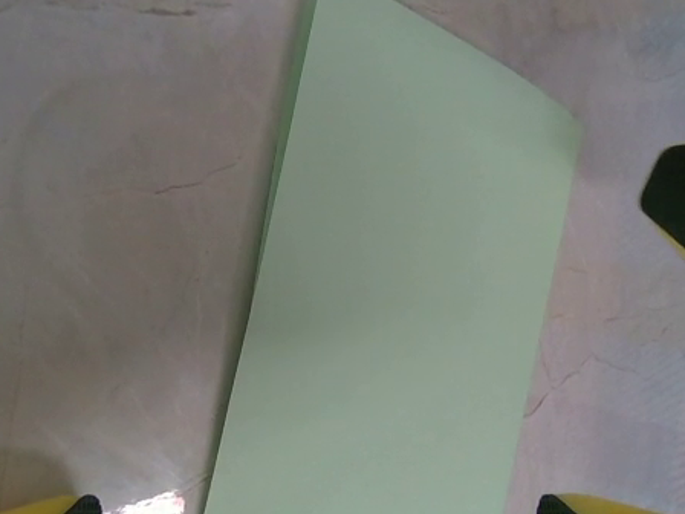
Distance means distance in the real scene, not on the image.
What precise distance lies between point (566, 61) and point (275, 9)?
0.123m

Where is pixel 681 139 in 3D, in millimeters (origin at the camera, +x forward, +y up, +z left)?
(299, 56, -163)

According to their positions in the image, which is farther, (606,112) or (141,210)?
(606,112)

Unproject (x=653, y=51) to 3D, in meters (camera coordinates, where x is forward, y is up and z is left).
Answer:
(0.258, 0.084, -0.128)

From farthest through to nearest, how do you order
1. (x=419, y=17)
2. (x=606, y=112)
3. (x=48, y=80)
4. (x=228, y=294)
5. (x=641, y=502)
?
(x=641, y=502) → (x=606, y=112) → (x=419, y=17) → (x=228, y=294) → (x=48, y=80)

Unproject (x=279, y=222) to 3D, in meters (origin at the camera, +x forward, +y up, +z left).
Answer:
(0.116, 0.006, 0.012)

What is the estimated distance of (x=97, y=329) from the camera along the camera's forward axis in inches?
3.55

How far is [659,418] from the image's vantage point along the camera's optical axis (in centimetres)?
32.8

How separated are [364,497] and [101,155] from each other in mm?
101

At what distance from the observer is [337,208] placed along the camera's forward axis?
127mm

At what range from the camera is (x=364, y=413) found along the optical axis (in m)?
0.140

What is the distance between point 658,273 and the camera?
0.972 feet

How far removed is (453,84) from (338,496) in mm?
104

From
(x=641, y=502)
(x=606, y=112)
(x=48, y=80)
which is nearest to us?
(x=48, y=80)

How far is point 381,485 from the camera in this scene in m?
0.148

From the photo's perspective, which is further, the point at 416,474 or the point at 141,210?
the point at 416,474

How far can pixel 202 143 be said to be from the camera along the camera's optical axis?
0.102 meters

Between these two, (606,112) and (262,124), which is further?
(606,112)

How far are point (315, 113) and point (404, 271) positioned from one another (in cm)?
4.6

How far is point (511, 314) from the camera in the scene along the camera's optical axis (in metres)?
0.189

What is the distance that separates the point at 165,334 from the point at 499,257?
11.2cm

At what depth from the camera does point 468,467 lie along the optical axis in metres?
0.179

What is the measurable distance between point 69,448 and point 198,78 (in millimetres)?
63
